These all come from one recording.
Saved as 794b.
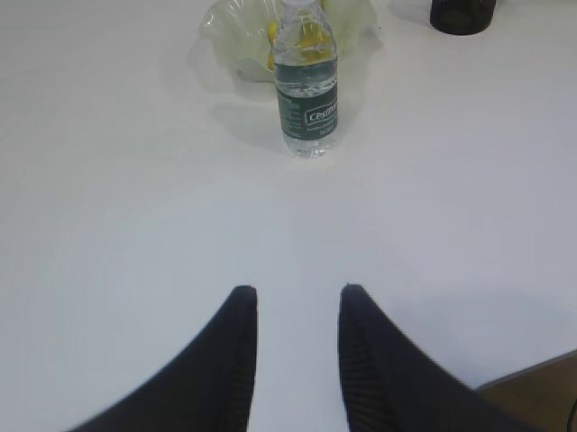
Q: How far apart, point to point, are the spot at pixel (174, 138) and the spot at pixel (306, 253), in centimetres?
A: 20.8
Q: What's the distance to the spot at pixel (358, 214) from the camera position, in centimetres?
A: 38.9
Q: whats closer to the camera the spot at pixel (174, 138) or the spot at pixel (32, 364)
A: spot at pixel (32, 364)
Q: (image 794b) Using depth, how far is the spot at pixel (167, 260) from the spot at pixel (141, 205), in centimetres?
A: 7.1
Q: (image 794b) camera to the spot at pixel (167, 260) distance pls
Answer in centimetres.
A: 38.1
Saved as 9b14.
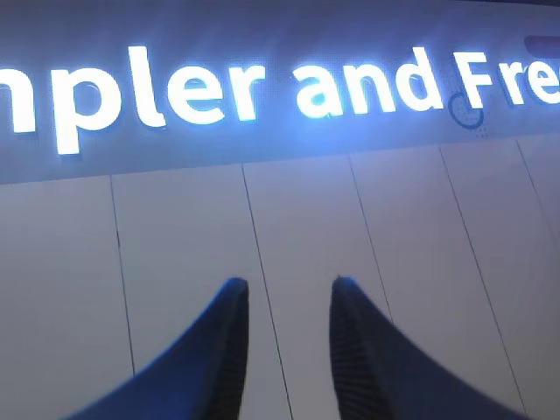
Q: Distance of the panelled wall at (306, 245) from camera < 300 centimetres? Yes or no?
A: Yes.
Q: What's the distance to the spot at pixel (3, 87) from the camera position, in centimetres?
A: 197.4
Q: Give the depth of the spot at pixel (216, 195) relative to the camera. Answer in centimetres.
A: 135.2
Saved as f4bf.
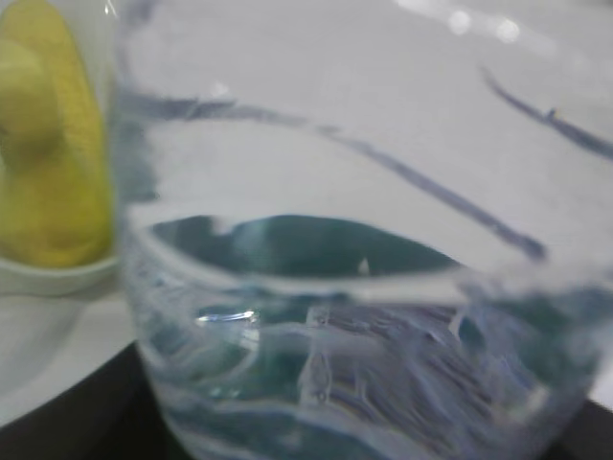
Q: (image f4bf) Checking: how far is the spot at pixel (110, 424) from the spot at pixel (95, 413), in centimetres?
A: 0.4
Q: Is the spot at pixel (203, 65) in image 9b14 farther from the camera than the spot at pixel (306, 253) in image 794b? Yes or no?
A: Yes.
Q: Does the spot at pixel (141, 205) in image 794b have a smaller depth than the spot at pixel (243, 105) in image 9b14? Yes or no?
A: Yes.
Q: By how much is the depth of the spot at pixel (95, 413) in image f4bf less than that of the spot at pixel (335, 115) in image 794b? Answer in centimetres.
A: 33.3
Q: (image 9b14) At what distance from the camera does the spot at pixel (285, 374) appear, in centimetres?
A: 116.6
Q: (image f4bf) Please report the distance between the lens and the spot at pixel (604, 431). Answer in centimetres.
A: 6.7
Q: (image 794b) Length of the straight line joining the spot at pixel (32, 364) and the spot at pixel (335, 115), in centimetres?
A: 31.8
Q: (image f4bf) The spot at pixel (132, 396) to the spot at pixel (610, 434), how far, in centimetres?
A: 7.2
